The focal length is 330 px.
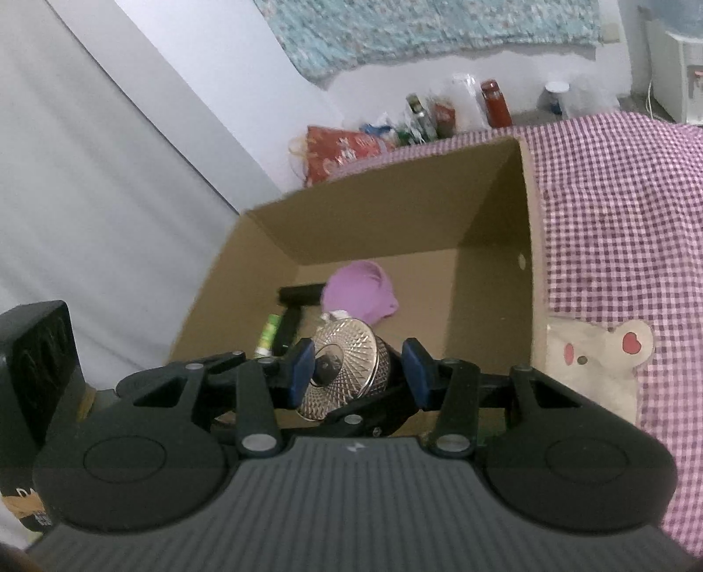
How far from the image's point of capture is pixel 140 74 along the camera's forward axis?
0.742 m

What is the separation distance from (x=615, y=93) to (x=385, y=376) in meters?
1.515

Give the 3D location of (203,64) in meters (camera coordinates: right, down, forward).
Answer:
(-0.496, -0.666, 0.801)

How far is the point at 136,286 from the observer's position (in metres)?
1.015

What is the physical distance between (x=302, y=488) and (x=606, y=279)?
0.999 ft

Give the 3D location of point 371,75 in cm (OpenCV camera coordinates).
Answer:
(4.8, -84.3, 121.2)

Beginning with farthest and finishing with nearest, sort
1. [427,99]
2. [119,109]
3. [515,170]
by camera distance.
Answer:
[427,99]
[119,109]
[515,170]

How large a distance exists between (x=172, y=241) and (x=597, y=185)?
128.8 centimetres

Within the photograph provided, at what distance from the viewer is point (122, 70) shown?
0.729m

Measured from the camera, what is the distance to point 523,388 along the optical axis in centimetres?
7.5

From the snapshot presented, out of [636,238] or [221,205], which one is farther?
[221,205]

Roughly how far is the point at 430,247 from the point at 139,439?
32.7cm

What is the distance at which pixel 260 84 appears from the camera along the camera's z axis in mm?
1007

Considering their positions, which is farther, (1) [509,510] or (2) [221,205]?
(2) [221,205]

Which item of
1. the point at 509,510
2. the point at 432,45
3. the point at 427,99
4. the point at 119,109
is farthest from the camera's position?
the point at 427,99

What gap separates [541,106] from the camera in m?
1.097

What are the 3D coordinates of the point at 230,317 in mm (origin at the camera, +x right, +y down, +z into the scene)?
(-151, 51, 364)

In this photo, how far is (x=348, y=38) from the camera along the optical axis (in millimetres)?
1072

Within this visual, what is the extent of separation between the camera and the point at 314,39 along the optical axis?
110.0cm

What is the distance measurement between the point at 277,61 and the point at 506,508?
1417 mm

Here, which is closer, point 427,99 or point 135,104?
point 135,104

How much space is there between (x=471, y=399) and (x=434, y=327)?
23.3 cm

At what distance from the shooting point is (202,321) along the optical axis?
0.333m
